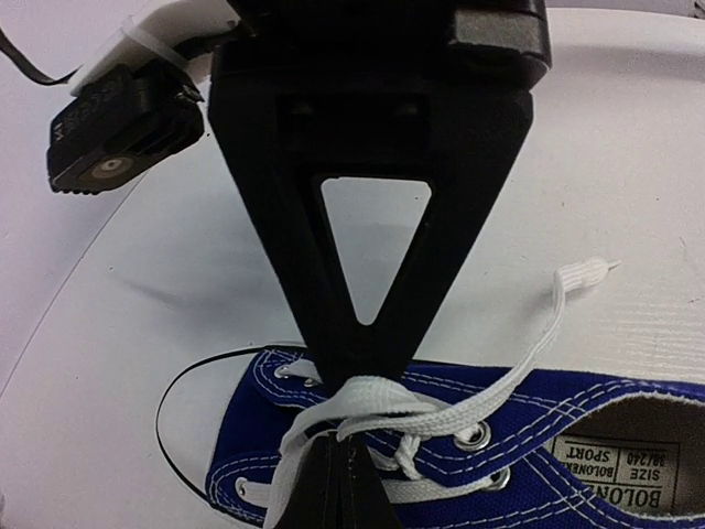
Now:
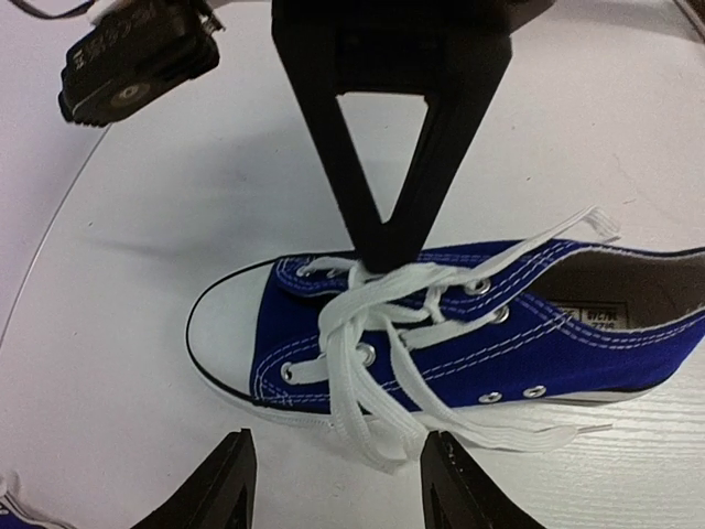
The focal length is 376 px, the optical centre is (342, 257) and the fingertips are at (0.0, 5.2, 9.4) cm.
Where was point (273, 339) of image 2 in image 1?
[234, 447]
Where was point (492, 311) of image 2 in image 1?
[487, 476]
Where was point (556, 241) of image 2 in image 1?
[596, 379]
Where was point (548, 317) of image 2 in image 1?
[561, 493]
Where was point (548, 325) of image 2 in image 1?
[559, 504]
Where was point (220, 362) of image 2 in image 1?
[182, 454]
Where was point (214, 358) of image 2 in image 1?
[177, 449]
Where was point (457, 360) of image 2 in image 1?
[430, 527]
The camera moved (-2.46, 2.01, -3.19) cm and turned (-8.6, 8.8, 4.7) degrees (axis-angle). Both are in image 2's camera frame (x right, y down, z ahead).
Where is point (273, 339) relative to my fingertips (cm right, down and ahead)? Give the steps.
Match in image 1: (234, 447)
Lens distortion: too large to triangulate
Depth ≈ 15.9 cm
Right of the camera ≈ -3.0 cm
Down from the camera ≈ 3.6 cm
From the fingertips = (right, down, depth) - fingertips = (-3.0, 3.6, 15.9) - (0.0, 5.2, 9.4) = (-3.0, -1.6, 6.5) cm
Is that point where the fingertips would close? no
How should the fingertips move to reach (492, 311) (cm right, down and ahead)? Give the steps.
Match in image 1: (487, 476)
Lens distortion: too large to triangulate
Depth ≈ 11.9 cm
Right of the camera ≈ 5.1 cm
Down from the camera ≈ 1.8 cm
From the fingertips = (right, down, depth) - fingertips = (5.1, 1.8, 11.9) - (0.0, 5.2, 9.4) = (5.1, -3.4, 2.5) cm
Is that point where the fingertips would close? no
